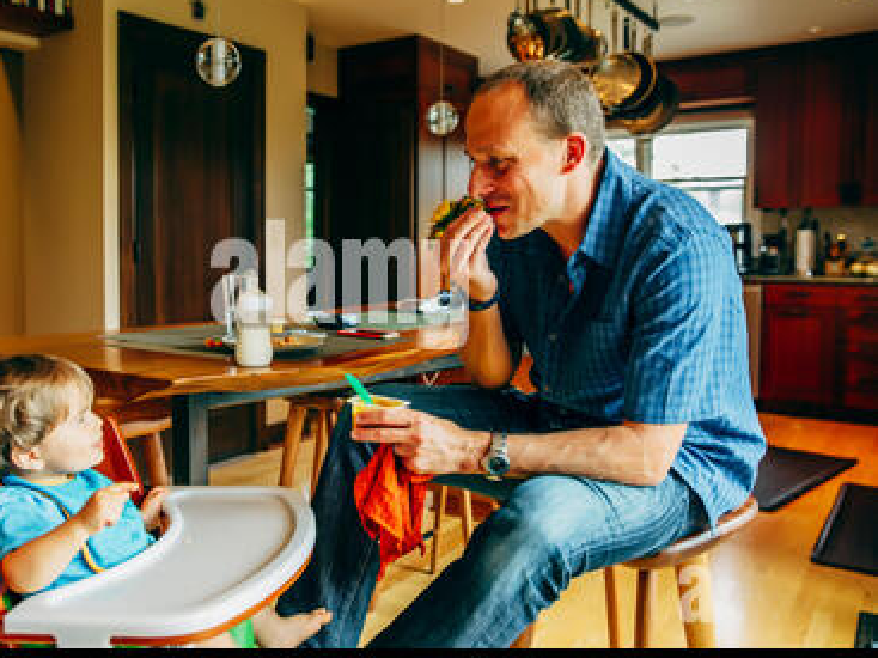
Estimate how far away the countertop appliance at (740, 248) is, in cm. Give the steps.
Opposite edges: (734, 223), (749, 272)
Physical span: about 39.0 cm
Span in pixels = sqrt((749 - 734)^2 + (272 - 223)^2) = 51 px
Focal length: about 770 px
Depth = focal length * physical span / span in pixels = 770 * 39.0 / 51 = 588.8 cm
